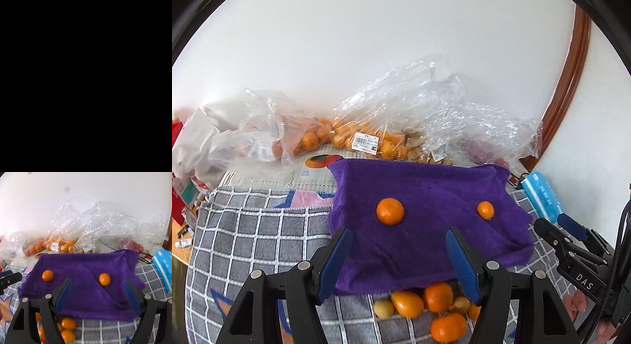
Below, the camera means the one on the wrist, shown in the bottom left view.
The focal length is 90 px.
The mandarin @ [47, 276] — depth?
23.8 cm
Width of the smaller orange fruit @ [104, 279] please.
3.3 cm
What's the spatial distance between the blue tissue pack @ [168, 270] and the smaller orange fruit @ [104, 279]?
20.6 cm
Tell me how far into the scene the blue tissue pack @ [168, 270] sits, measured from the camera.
20.4 cm
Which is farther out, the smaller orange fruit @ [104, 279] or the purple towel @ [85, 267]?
the purple towel
